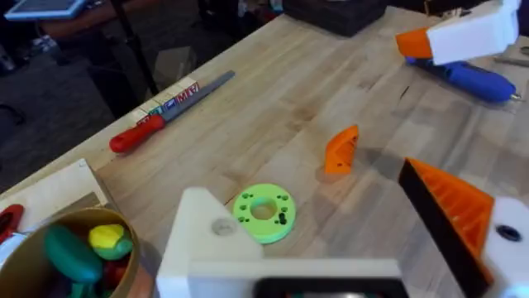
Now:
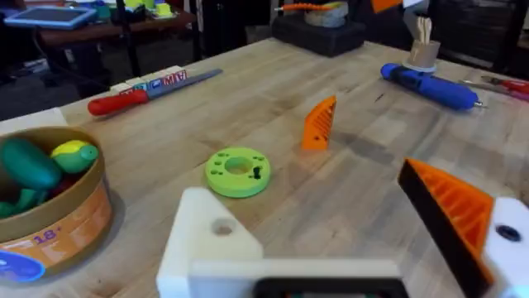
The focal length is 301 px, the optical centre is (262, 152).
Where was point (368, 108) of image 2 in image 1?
[392, 109]
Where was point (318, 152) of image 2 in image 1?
[342, 178]
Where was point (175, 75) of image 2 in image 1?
[188, 90]
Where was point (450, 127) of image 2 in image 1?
[483, 127]
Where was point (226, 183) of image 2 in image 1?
[253, 230]
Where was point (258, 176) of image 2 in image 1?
[284, 221]
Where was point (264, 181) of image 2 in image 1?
[290, 224]
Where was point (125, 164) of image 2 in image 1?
[155, 209]
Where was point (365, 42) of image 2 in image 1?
[387, 8]
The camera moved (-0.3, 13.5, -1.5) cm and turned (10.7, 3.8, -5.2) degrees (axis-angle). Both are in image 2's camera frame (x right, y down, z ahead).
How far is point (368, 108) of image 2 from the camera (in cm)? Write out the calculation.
Match in image 1: (392, 109)
Lens distortion: small
Corrected for the turn = (392, 109) rotated by (-10.7, -3.8, 5.2) degrees = (369, 177)
Shift in y = 177 - 108 = 69 px
Pixels from centre = 177 - 152 = 25 px
Depth = (focal length * move down - pixels from centre * move ahead) / shift = (301 * 13.5 - 25 * (-1.5)) / 69 = (4063.5 - (-37.5)) / 69 = 4101 / 69 = 59.4 cm
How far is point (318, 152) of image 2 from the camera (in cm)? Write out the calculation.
Match in image 1: (342, 178)
Lens distortion: small
Corrected for the turn = (342, 178) rotated by (-10.7, -3.8, 5.2) degrees = (318, 242)
Shift in y = 242 - 152 = 90 px
Pixels from centre = 242 - 152 = 90 px
Depth = (focal length * move down - pixels from centre * move ahead) / shift = (301 * 13.5 - 90 * (-1.5)) / 90 = (4063.5 - (-135)) / 90 = 4198.5 / 90 = 46.6 cm
